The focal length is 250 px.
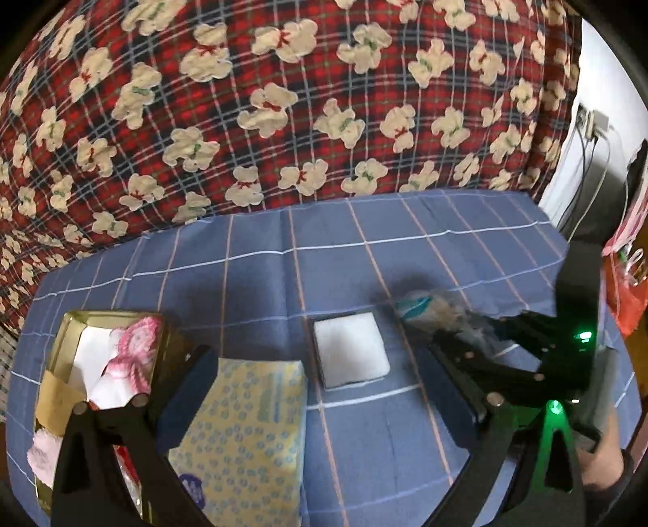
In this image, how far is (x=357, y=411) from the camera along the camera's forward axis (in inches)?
7.20

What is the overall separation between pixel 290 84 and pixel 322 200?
7.65 inches

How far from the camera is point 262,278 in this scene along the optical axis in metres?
0.28

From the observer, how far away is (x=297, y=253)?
11.93 inches

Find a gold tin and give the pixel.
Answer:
(67, 324)

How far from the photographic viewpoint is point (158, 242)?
332 millimetres

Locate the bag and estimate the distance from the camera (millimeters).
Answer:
(425, 310), 185 millimeters

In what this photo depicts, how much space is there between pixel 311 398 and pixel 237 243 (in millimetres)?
218

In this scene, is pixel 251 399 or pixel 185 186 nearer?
pixel 251 399

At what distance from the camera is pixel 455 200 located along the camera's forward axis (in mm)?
370

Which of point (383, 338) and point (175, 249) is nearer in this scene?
point (383, 338)

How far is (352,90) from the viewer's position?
0.25m

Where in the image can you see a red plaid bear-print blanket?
[284,101]

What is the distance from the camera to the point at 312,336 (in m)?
0.23

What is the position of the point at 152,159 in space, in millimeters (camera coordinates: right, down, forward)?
(-217, -156, 248)

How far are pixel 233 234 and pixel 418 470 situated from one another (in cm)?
34.9

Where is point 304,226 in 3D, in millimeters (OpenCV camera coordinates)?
(-17, -70, 335)

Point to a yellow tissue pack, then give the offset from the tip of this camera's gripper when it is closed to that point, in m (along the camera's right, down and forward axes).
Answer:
(243, 442), offset (-0.045, 0.067, -0.007)

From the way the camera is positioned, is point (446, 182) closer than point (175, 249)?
No

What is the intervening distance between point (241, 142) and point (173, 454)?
33.5 centimetres

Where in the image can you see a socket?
[591,122]

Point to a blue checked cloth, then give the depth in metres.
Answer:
(365,264), 0.289 metres

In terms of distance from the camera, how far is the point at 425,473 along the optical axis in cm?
14.0
